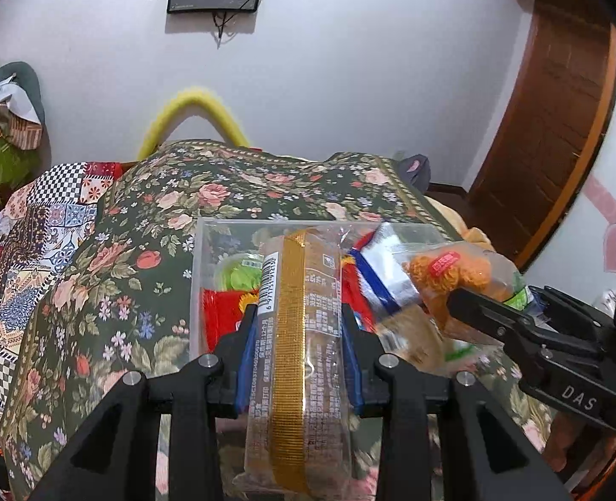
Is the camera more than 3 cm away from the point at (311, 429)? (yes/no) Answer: yes
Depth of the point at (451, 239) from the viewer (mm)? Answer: 406 mm
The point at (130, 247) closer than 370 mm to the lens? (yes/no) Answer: yes
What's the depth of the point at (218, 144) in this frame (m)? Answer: 0.577 m
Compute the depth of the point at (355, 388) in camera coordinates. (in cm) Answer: 7.3 cm
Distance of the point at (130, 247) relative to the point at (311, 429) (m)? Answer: 0.290 m
